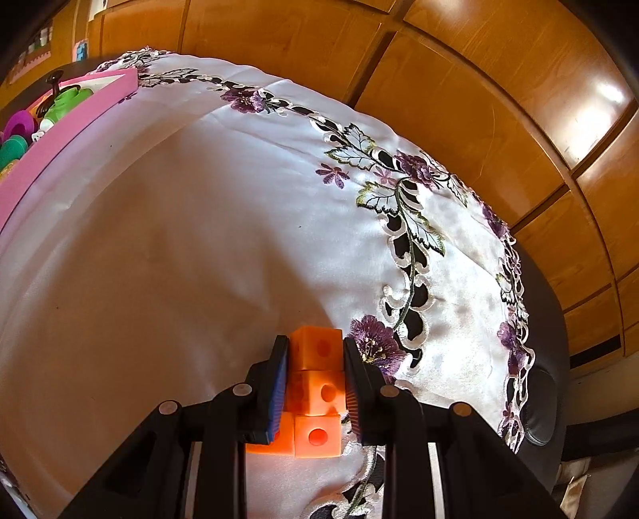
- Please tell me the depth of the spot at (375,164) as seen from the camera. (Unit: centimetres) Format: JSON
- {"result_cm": 22.4}
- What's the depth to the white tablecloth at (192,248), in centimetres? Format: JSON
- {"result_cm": 12.6}
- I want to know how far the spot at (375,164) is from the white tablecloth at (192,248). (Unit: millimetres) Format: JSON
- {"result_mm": 191}
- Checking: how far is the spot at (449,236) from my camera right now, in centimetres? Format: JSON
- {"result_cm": 21.4}
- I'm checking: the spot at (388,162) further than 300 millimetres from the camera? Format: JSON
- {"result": false}
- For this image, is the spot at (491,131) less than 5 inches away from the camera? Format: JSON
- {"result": false}
